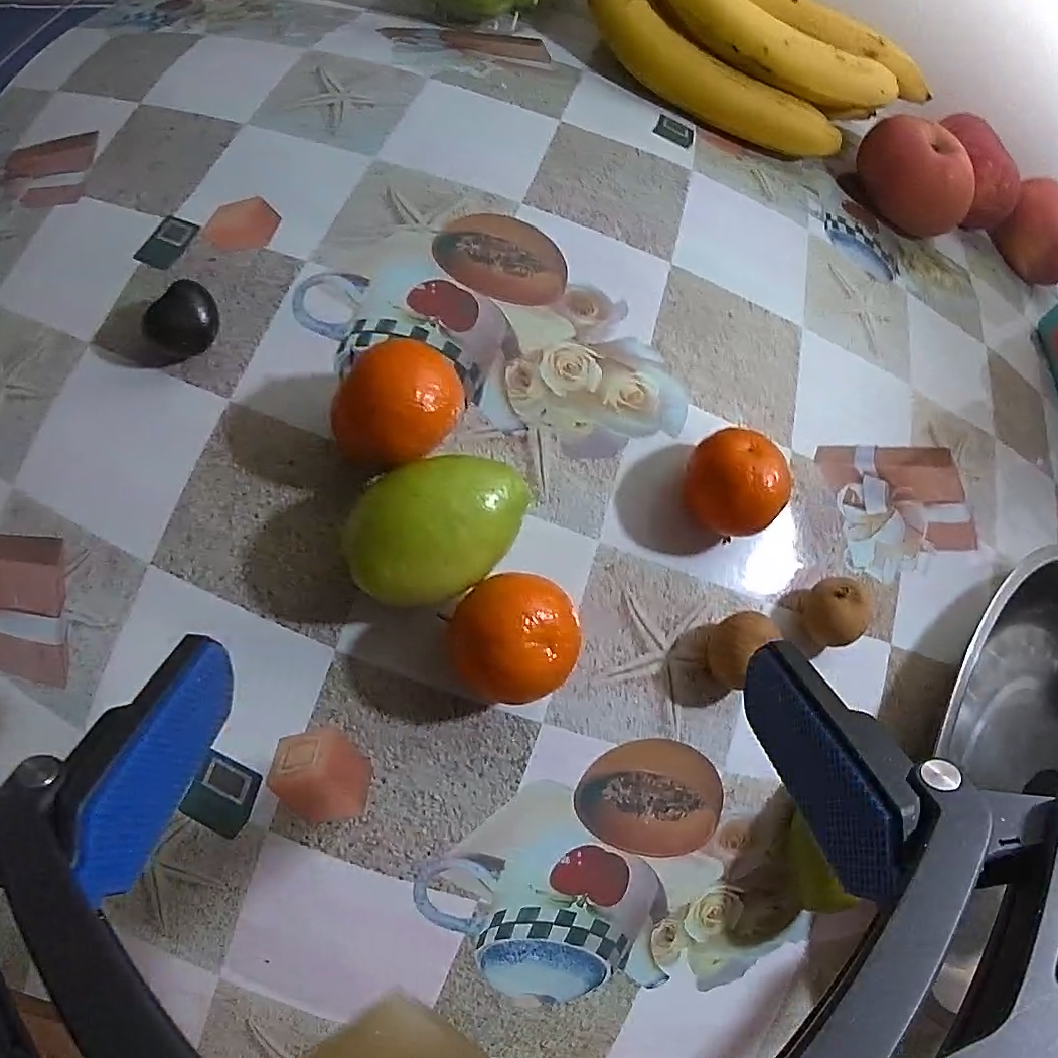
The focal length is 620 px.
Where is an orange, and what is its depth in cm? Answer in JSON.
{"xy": [513, 638], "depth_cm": 15.5}
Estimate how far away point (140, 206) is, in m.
0.219
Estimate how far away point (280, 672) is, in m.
0.172
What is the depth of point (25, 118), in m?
0.228
